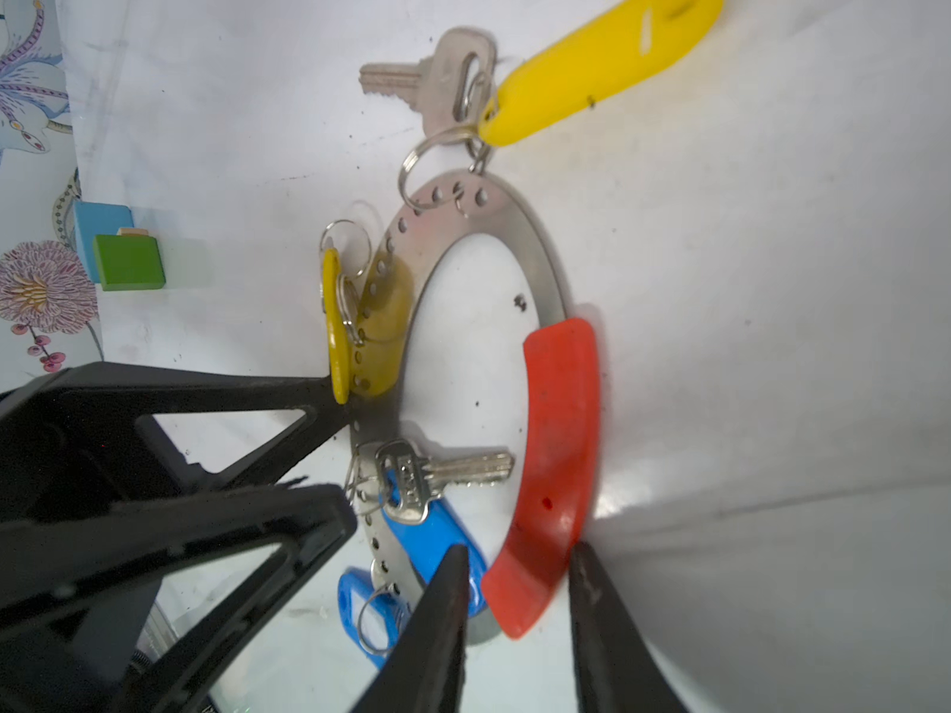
Suppose the camera were aimed squarely at the yellow tag at (646, 33). Which way, left or right, should it pan to center the green block at (127, 256)?
=> Left
Pick the item nearer the photo's right edge: the green block at (127, 256) or the yellow tag at (646, 33)?
=> The yellow tag
